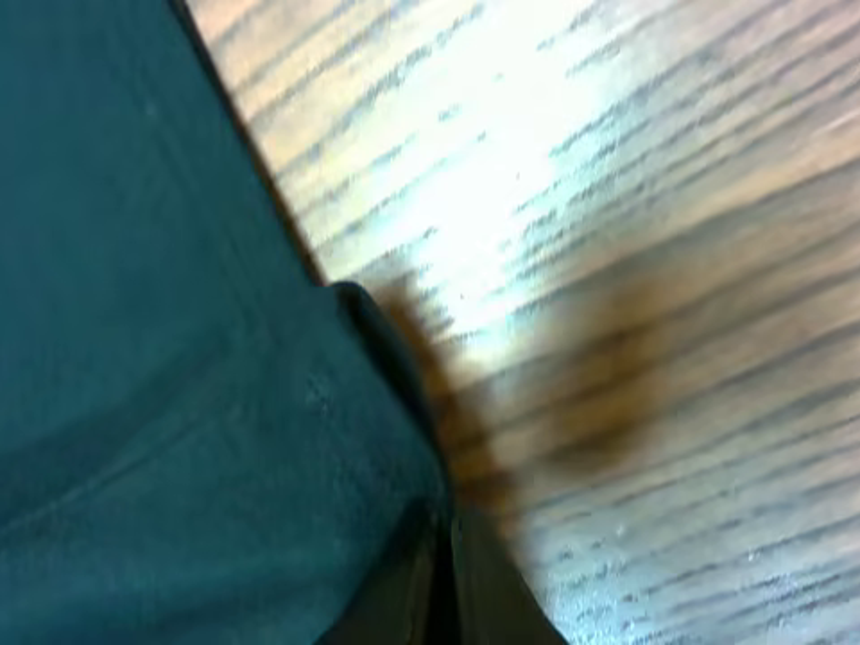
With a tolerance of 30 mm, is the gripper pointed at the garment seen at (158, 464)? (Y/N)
N
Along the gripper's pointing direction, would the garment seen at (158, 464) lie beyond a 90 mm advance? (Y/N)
N
